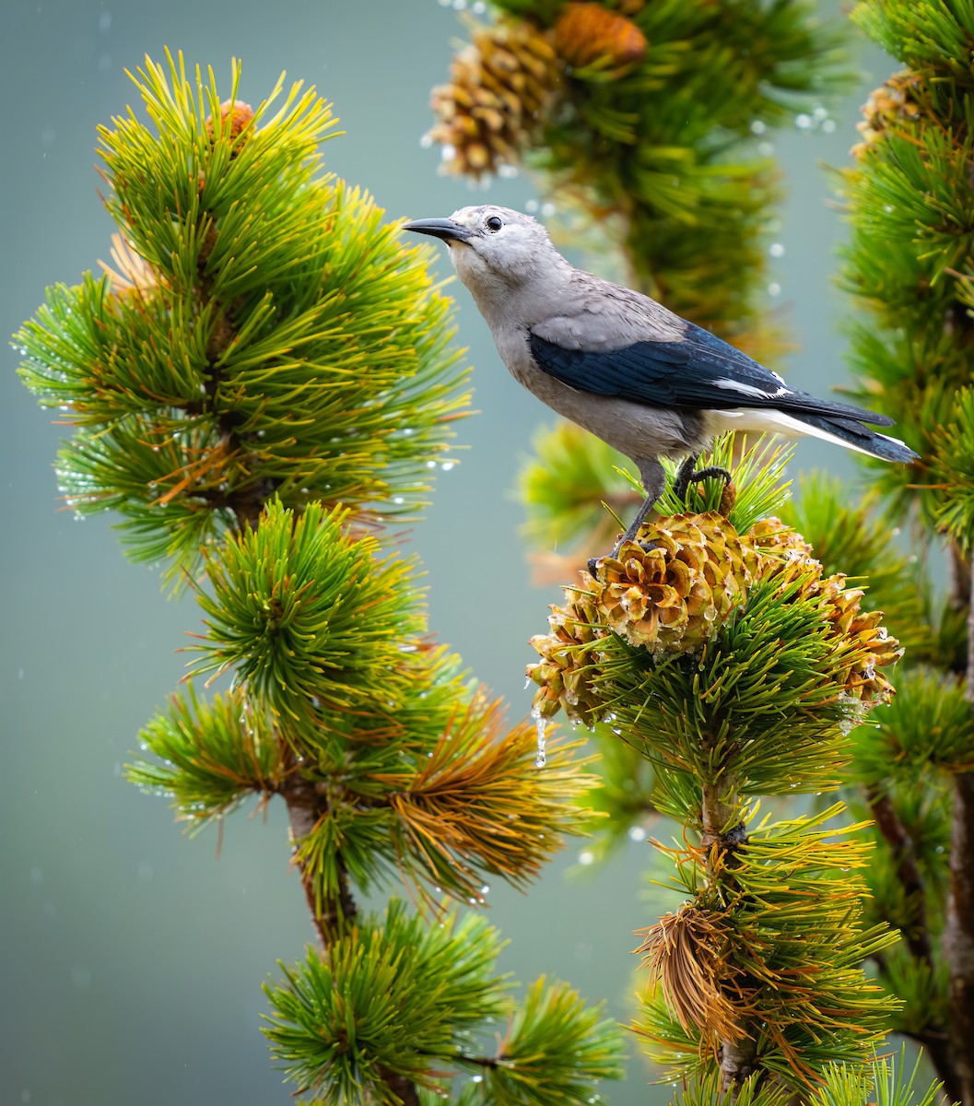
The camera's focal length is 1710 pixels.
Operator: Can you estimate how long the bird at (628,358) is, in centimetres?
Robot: about 27.5 centimeters
